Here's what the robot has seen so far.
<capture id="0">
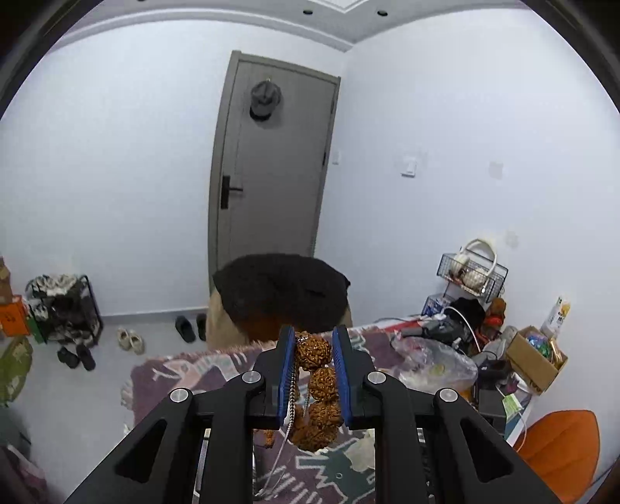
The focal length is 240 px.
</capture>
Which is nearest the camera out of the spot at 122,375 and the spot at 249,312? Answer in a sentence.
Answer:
From the camera's viewpoint, the closer of the spot at 122,375 and the spot at 249,312 is the spot at 249,312.
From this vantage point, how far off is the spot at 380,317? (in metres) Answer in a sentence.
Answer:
From the lens, the spot at 380,317 is about 1.38 m away.
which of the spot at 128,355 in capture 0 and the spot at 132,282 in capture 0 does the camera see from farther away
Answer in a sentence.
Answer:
Seen from the camera, of the spot at 128,355 in capture 0 and the spot at 132,282 in capture 0 the further one is the spot at 132,282 in capture 0.
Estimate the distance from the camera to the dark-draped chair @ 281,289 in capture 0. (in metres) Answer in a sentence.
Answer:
Along the camera's viewing axis, the dark-draped chair @ 281,289 in capture 0 is 0.81 m out.
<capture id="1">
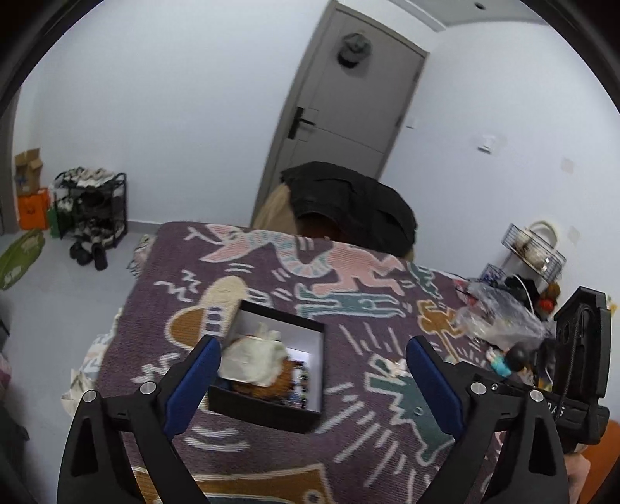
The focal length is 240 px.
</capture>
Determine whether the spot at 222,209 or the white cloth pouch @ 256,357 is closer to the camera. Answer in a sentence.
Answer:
Depth-wise, of the spot at 222,209 and the white cloth pouch @ 256,357, the nearer is the white cloth pouch @ 256,357.
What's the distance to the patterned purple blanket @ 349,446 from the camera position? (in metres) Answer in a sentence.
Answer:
Relative to the camera, the patterned purple blanket @ 349,446 sits at a depth of 0.20 m.
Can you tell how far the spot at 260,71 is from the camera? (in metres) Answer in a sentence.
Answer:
The spot at 260,71 lies at roughly 1.09 m from the camera.
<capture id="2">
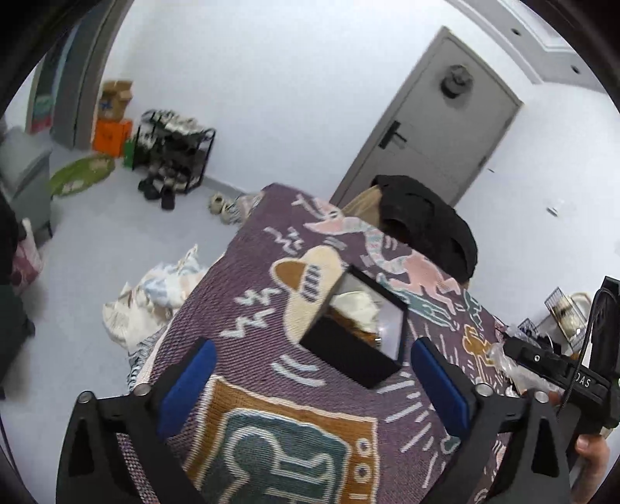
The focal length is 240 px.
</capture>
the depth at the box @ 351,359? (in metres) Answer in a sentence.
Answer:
The range from the camera to the box @ 351,359 is 0.23 m.
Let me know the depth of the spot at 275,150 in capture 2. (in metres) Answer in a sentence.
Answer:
From the lens, the spot at 275,150 in capture 2 is about 1.54 m away.
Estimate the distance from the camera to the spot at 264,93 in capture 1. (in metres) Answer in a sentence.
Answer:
The spot at 264,93 in capture 1 is at a depth of 1.19 m.
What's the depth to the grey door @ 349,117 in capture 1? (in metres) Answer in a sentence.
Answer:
The distance from the camera to the grey door @ 349,117 in capture 1 is 1.41 m.
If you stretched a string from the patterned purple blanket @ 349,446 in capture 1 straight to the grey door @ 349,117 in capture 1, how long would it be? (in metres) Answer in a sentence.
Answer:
The estimated distance from the grey door @ 349,117 in capture 1 to the patterned purple blanket @ 349,446 in capture 1 is 1.76 m.
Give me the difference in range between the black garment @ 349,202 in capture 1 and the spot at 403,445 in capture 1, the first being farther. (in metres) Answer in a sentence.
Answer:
From the viewpoint, the black garment @ 349,202 in capture 1 is farther than the spot at 403,445 in capture 1 by approximately 0.49 m.
